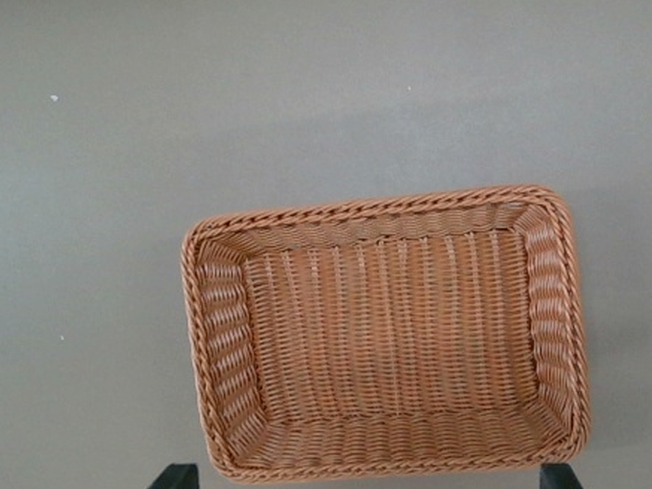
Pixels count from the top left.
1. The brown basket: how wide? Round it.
0.24 m.
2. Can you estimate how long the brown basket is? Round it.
0.33 m.
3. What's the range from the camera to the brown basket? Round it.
0.55 m.
